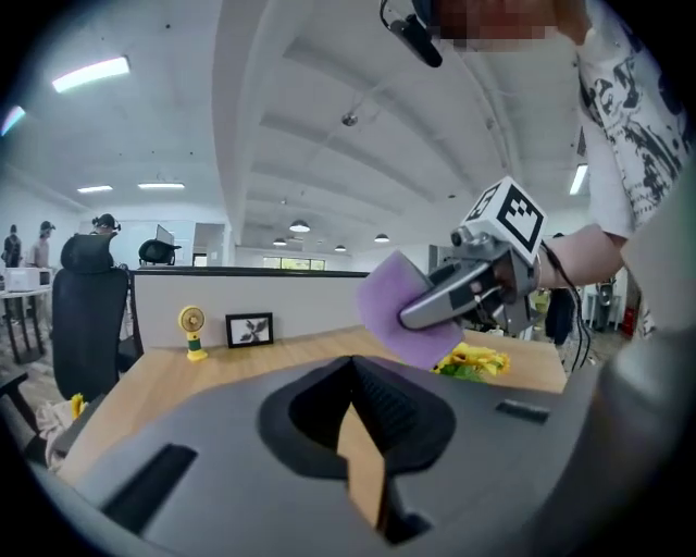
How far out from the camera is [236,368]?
0.343 m

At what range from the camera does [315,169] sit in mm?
3536

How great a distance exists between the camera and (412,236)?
18.250 feet

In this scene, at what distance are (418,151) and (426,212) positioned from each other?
2702mm

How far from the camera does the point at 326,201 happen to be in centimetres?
493.9

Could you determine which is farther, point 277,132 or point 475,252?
point 277,132

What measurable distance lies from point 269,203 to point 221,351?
17.448 ft

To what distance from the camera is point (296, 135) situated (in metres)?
2.458

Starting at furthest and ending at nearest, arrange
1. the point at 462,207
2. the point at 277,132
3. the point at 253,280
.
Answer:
1. the point at 462,207
2. the point at 277,132
3. the point at 253,280

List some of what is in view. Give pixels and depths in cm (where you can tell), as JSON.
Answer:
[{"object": "cloth", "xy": [383, 297], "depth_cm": 18.3}, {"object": "flowers", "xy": [476, 358], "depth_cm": 17.2}, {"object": "yellow toy fan", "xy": [194, 331]}]

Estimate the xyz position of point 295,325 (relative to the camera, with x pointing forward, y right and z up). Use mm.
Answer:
(596, -203, -190)

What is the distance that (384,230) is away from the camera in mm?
6215

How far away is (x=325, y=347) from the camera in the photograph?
524mm

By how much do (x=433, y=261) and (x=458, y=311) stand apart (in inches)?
233.84

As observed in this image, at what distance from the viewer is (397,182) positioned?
385.2 centimetres

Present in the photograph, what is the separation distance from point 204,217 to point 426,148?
18.324ft

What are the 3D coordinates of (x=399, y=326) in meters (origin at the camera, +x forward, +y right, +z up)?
(0.178, 0.058, -0.058)

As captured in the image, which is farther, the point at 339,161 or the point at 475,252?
the point at 339,161
